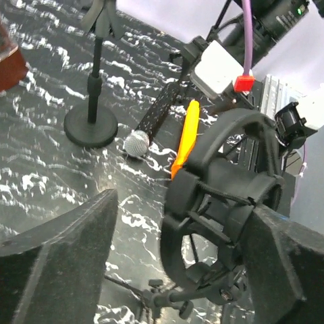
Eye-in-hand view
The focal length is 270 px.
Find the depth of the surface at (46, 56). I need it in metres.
About 0.633 m from the camera.
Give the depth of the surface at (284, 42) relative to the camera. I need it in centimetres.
73.6 cm from the camera.
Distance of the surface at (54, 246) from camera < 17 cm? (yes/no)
Yes
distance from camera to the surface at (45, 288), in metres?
Depth: 0.069 m.
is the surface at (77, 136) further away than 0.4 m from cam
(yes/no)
Yes
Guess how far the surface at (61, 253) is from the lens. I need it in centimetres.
7.9 cm from the camera.
